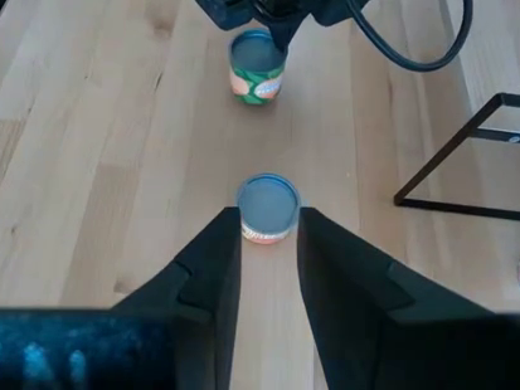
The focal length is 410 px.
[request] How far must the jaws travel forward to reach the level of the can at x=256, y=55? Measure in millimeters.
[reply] 362mm
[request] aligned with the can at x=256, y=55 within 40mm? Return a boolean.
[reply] true
